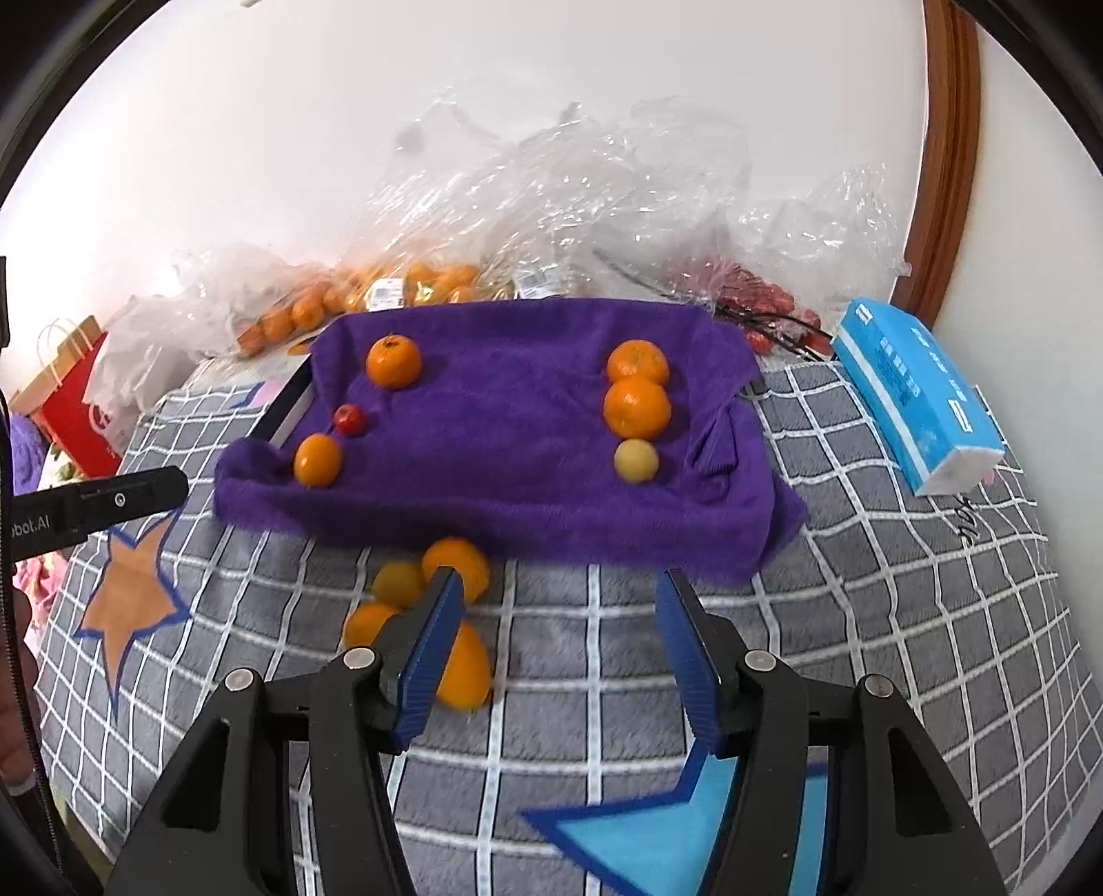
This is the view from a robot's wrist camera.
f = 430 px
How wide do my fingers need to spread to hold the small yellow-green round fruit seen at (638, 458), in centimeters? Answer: Roughly 2.4 cm
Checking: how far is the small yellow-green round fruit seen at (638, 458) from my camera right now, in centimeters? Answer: Roughly 22.3 cm
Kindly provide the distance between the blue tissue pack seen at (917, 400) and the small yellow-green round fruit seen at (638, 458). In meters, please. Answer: Roughly 0.199 m
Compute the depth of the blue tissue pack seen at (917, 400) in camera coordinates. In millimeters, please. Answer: Roughly 204 mm
